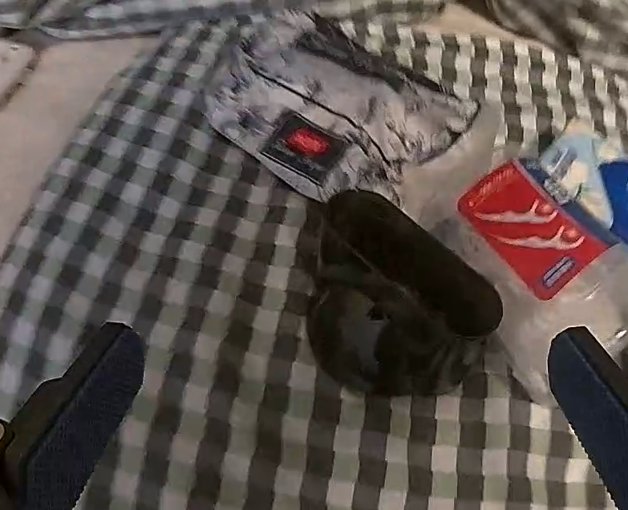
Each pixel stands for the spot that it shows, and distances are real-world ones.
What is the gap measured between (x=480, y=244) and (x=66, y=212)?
0.574ft

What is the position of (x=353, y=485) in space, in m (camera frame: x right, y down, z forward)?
(0.013, 0.082, 0.162)

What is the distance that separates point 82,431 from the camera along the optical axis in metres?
0.08

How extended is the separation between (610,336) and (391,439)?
0.277 ft

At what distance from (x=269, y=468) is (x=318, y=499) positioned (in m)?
0.02

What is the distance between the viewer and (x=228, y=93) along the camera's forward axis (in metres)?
0.23

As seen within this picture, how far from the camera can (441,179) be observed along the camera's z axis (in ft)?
0.63

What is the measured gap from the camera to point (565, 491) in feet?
0.50

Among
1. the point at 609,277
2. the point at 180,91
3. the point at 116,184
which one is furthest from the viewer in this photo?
the point at 180,91

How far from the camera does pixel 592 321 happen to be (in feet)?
0.47

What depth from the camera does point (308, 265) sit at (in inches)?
8.18

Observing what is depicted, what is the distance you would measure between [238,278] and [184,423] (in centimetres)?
6.4

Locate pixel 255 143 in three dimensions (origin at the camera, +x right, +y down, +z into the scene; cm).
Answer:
(-2.8, -5.2, 22.6)

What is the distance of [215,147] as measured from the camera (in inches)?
9.34

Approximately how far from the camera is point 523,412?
16.9cm

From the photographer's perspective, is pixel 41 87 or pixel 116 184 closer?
pixel 116 184

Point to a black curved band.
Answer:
[403, 297]

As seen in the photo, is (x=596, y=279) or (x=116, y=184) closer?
(x=596, y=279)
